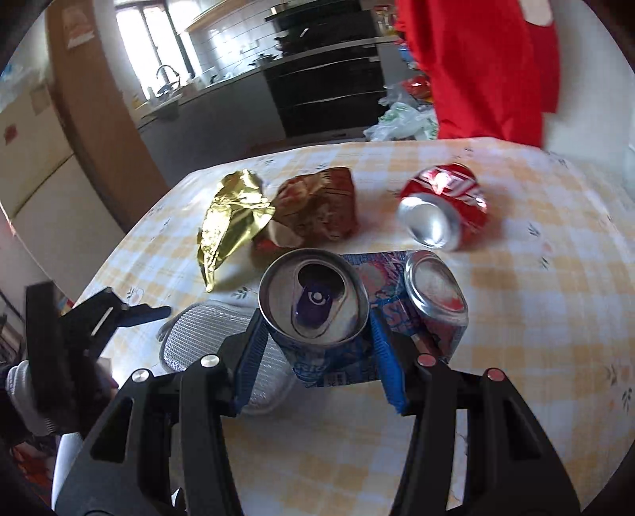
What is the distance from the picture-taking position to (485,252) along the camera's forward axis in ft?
0.67

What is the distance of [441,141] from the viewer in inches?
15.32

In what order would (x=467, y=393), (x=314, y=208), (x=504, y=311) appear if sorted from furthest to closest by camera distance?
(x=314, y=208) → (x=504, y=311) → (x=467, y=393)

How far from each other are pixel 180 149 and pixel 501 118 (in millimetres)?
1636

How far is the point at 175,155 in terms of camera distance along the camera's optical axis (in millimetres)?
1269

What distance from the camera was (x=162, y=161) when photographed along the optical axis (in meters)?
1.18

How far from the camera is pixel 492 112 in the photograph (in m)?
0.31

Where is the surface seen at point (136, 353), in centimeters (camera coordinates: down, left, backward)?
(12.5, 23.0, -22.7)

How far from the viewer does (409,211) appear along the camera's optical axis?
0.21m

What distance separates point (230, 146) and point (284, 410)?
1981mm

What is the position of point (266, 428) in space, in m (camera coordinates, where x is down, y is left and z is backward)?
(0.133, 0.040, -0.149)

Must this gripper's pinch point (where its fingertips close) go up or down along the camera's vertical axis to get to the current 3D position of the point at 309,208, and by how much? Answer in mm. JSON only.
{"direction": "up", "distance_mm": 83}

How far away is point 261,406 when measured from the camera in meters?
0.15

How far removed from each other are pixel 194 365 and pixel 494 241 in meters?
0.27

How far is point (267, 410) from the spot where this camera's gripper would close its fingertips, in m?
0.09

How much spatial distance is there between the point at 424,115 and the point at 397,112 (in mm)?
162

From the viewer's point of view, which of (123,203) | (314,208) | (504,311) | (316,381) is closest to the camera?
(316,381)

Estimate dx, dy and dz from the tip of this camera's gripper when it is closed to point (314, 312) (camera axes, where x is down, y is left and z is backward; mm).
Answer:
(-9, 3, 17)

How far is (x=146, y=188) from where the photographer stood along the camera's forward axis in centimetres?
102.9

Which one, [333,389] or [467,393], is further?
[333,389]

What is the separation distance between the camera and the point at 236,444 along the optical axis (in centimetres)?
14.1

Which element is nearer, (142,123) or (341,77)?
(142,123)

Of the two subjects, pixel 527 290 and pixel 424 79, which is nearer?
pixel 527 290

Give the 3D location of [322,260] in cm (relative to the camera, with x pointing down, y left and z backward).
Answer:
(0.3, -0.2, -12.5)

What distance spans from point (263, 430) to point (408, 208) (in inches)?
8.96

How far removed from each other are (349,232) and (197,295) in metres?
0.20

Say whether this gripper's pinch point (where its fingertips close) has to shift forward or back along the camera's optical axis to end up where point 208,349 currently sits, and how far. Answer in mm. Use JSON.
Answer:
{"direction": "forward", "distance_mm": 62}
